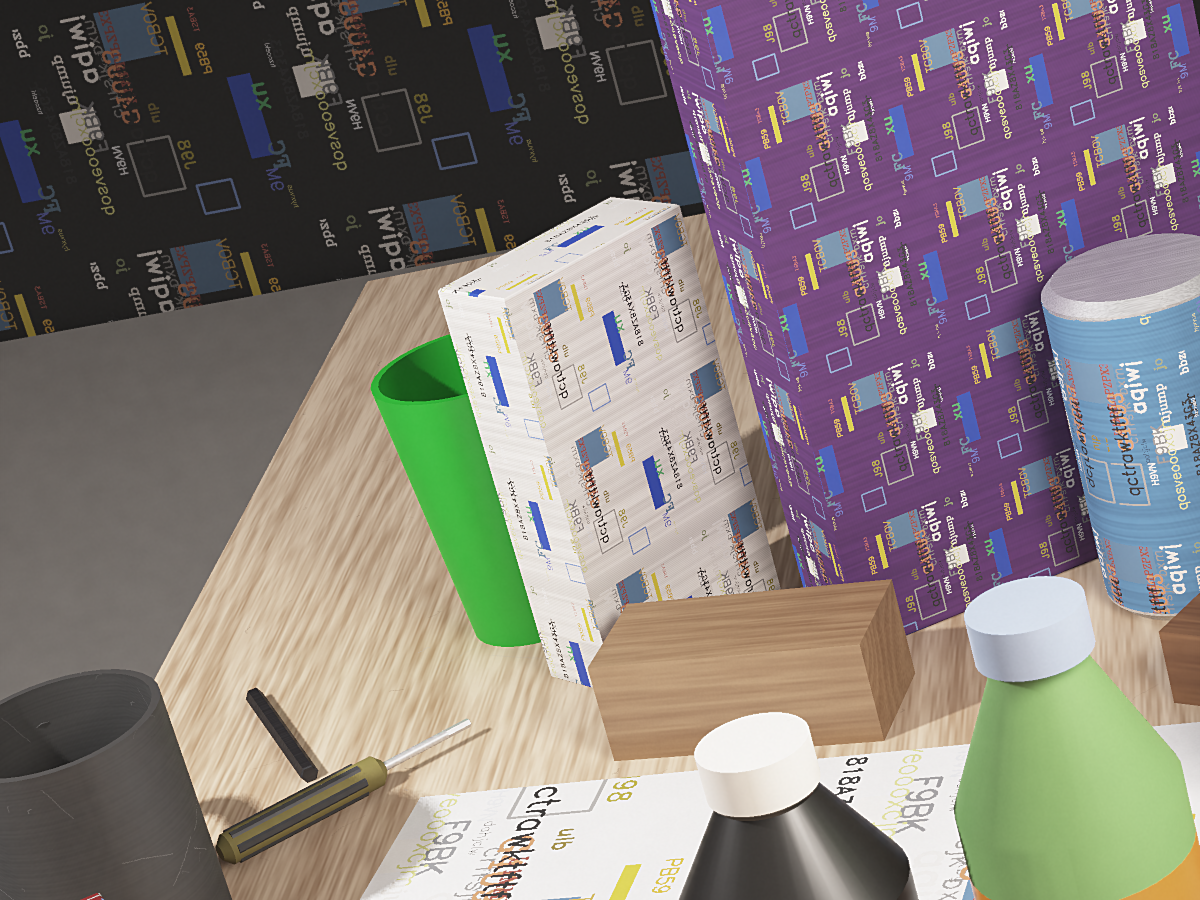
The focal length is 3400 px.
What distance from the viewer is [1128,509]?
3.836 ft

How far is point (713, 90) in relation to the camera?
1152mm

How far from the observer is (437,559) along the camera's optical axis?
140.4 centimetres

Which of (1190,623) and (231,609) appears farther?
(231,609)

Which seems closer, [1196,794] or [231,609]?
[1196,794]

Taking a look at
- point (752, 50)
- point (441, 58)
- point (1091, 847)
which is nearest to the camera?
point (1091, 847)

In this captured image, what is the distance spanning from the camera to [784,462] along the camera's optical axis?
1233mm

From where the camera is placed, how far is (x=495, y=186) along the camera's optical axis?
3986mm

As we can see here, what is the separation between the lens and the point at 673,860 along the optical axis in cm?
112.1

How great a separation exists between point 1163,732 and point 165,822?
0.329 meters

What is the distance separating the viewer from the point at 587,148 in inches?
155.27

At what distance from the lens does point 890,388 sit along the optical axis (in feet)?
3.928

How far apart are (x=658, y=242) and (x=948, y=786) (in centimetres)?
23.5

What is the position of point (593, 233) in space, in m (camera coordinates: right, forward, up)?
(-0.002, 1.226, 0.078)

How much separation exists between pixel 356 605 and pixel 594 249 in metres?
0.239

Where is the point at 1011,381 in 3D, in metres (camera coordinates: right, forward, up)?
(0.147, 1.212, 0.024)

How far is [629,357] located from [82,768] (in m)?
0.258

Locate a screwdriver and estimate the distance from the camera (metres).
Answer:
(316,802), 1.207 metres

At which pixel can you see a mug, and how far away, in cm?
(101, 798), 110.3 cm
